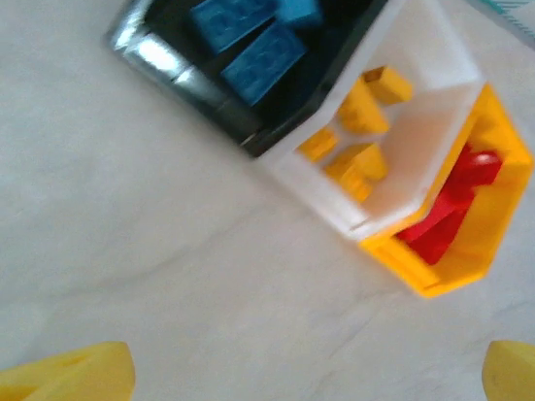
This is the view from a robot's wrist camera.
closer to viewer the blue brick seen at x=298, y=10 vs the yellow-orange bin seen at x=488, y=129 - the blue brick
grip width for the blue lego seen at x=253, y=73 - 3 cm
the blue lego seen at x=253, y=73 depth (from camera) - 28 cm
